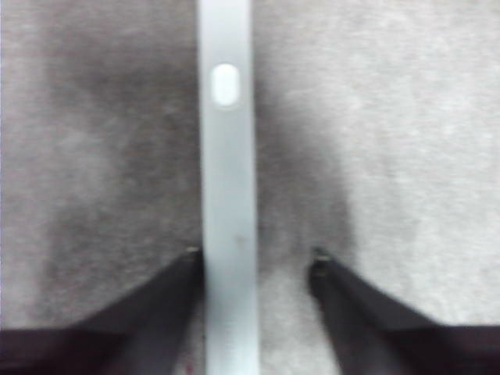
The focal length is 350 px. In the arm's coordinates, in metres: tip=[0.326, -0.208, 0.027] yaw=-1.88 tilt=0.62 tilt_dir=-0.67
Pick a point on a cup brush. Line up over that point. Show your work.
Cup brush: pixel (226, 196)
Where the gripper would land: (257, 273)
Error right in the image ≈ -0.012 m
Error up in the image ≈ 0.027 m
Image right, in the arm's axes = (cos(yaw), sin(yaw)) = (cos(-1.88), sin(-1.88)) = (-0.304, -0.953)
Image up, in the arm's axes = (-sin(yaw), cos(yaw)) = (0.953, -0.304)
Move = error right * image right + error up * image up = -0.012 * (-0.304, -0.953) + 0.027 * (0.953, -0.304) = (0.029, 0.003) m
Goal = tip + move = (0.326, -0.208) + (0.029, 0.003) = (0.355, -0.205) m
Length of the move = sqrt(0.029^2 + 0.003^2) = 0.029 m
Lined up to begin with (within 0.02 m)? 0.029 >= 0.02, so no
